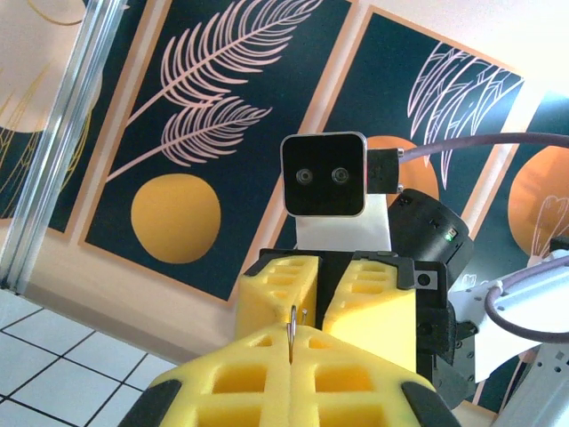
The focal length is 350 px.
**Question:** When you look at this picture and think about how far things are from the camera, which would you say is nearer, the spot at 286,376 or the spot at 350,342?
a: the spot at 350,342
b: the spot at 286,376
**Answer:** b

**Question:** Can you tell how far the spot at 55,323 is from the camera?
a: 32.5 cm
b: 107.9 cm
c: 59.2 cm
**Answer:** c

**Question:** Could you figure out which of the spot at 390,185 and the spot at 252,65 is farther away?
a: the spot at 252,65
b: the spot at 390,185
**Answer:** a

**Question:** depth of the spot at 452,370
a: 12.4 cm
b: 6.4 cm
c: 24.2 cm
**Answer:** c

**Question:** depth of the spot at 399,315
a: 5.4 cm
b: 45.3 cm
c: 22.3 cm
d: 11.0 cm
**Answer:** d

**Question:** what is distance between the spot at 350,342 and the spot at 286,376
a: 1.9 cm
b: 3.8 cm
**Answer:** b

